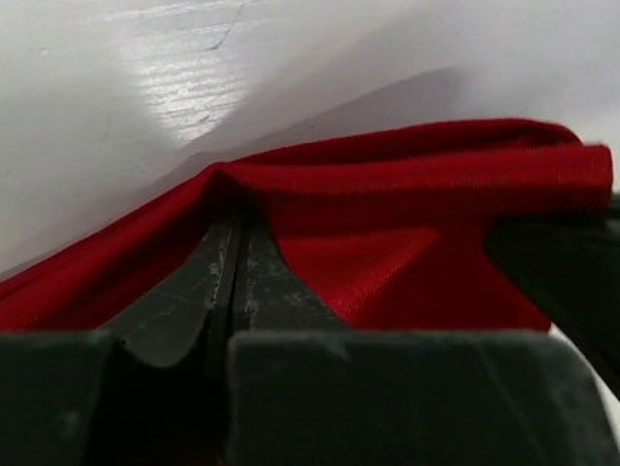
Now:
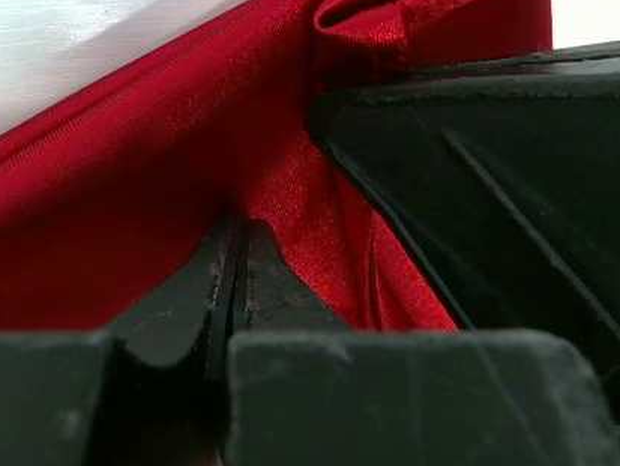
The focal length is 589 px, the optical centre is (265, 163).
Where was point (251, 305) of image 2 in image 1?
on the gripper
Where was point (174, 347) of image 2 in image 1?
on the gripper
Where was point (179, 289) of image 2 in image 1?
on the gripper
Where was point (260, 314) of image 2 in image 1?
on the gripper
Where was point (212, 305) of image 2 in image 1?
on the gripper
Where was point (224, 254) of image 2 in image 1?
on the gripper
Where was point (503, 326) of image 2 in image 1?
on the gripper
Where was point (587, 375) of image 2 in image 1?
on the gripper
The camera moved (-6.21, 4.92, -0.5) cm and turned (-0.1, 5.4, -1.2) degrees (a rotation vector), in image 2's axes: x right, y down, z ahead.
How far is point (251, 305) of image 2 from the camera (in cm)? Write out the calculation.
Match in image 1: it moves with the camera, so can't triangulate
Estimated depth ≈ 8.7 cm
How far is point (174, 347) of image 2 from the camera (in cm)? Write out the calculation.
Match in image 1: it moves with the camera, so can't triangulate
Estimated depth ≈ 7.0 cm
